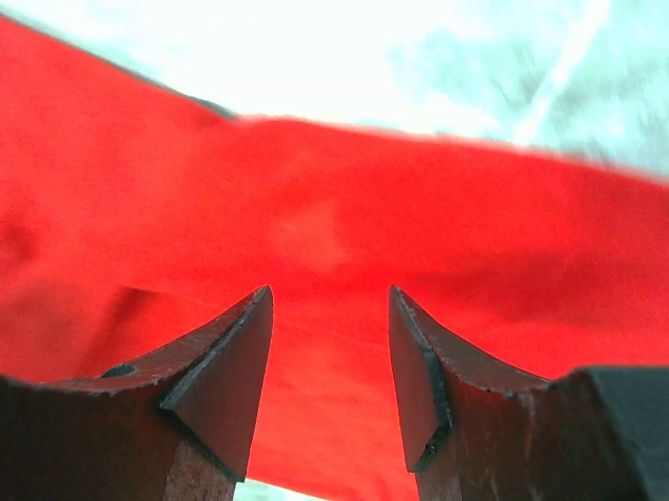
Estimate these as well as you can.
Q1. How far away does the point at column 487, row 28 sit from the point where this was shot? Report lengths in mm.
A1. 169

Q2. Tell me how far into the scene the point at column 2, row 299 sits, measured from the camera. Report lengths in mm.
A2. 253

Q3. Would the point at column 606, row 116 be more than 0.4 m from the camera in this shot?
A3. no

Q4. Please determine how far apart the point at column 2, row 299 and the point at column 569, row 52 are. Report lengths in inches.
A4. 13

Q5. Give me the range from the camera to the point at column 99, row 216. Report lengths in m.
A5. 0.23

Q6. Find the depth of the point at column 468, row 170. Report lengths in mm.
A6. 183

